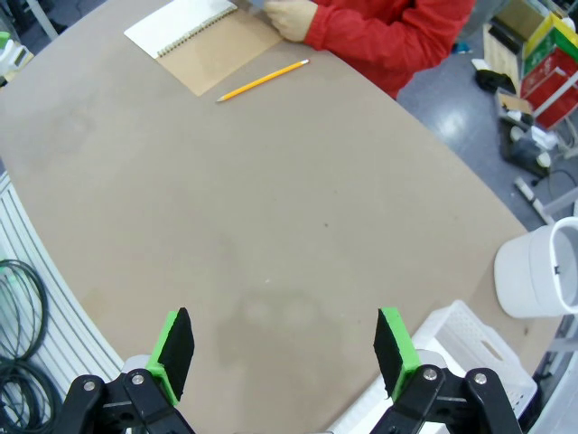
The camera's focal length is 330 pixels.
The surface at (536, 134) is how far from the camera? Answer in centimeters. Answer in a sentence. The distance from the camera to the surface at (536, 134) is 135.6 centimeters.
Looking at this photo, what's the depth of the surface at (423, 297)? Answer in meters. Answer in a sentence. In camera coordinates, the surface at (423, 297) has a depth of 0.439 meters.
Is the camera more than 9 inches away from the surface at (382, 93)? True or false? True.
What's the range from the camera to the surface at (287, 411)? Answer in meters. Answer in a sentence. Relative to the camera, the surface at (287, 411) sits at a depth of 0.389 meters.
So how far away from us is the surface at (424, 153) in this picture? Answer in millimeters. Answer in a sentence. Relative to the camera, the surface at (424, 153) sits at a depth of 502 millimeters.
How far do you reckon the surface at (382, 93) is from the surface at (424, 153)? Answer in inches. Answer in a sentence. A straight line from the surface at (382, 93) to the surface at (424, 153) would be 5.1 inches long.
